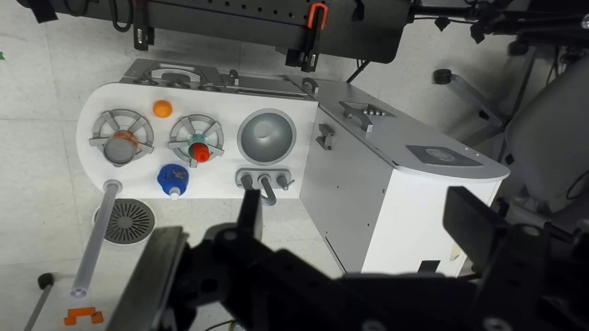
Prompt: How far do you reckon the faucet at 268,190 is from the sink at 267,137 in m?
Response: The Euclidean distance from the faucet at 268,190 to the sink at 267,137 measures 0.146m.

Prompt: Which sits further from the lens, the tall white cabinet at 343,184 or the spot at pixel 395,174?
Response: Of the spot at pixel 395,174 and the tall white cabinet at 343,184, the one with the larger depth is the tall white cabinet at 343,184.

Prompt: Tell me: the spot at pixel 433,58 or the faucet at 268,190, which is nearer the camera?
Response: Between the spot at pixel 433,58 and the faucet at 268,190, the one more in the foreground is the faucet at 268,190.

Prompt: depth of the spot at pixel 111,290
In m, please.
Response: The spot at pixel 111,290 has a depth from the camera of 1.565m.

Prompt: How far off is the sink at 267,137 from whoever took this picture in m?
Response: The distance from the camera to the sink at 267,137 comes out to 0.924m.

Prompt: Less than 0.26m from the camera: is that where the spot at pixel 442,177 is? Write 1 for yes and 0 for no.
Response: 0

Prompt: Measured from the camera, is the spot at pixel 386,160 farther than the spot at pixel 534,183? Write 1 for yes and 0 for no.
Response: 0

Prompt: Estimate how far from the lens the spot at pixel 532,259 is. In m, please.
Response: The spot at pixel 532,259 has a depth from the camera of 0.095m.

